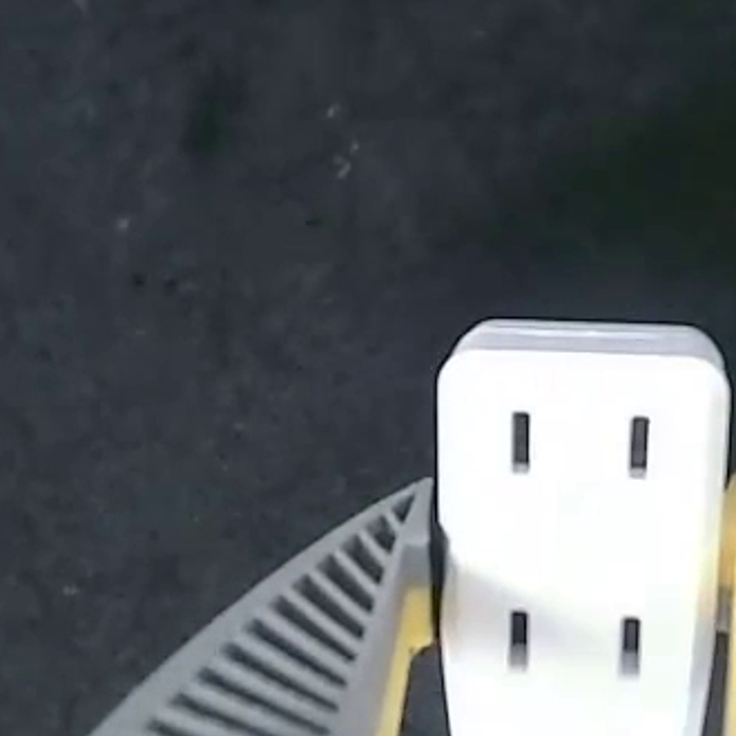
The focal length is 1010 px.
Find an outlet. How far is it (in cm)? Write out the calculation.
Position in the image: (578, 427)
Opposite edges: (449, 565), (717, 565)
Span in the image = 717 - 449 = 268 px
Real span ≈ 2.8 cm
Depth = focal length · real span / span in the image = 1010 · 2.8 / 268 = 10.6 cm
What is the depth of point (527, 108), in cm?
11.4
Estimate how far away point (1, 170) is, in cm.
12.6
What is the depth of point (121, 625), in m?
0.137
